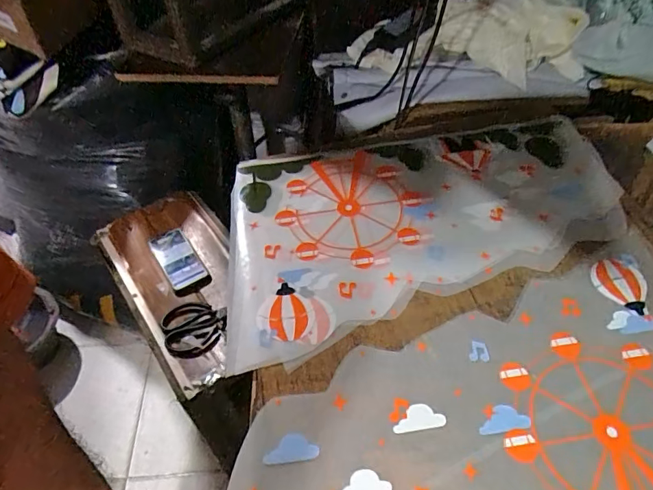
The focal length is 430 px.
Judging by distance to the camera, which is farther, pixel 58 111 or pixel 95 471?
pixel 58 111

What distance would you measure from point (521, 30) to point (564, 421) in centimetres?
71.4

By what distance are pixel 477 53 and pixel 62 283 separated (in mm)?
1331

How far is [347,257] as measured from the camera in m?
0.63

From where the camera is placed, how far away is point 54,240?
1.30m

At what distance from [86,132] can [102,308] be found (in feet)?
1.80

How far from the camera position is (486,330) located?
55.3 cm

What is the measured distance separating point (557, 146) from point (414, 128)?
0.24 metres

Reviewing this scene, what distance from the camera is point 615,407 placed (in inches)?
19.29

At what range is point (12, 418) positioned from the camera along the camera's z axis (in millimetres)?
319

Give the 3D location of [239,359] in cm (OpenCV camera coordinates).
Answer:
(-10.9, 14.3, 54.2)

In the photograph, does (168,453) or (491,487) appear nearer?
(491,487)

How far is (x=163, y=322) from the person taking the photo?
0.79 m

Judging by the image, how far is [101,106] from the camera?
3.644 ft

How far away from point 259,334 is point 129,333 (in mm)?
1002

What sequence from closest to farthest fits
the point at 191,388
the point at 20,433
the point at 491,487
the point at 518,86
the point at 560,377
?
the point at 20,433, the point at 491,487, the point at 560,377, the point at 191,388, the point at 518,86

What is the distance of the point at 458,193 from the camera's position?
2.276ft

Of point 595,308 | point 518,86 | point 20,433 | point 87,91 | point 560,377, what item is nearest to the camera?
point 20,433

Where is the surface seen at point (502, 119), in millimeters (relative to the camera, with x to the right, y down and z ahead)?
(325, -232, 804)

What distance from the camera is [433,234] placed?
2.143ft

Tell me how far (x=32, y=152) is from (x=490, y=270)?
1.19 metres

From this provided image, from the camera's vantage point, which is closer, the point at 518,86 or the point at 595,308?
the point at 595,308

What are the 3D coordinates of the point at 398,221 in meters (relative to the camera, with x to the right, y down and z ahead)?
(0.110, -0.036, 0.666)
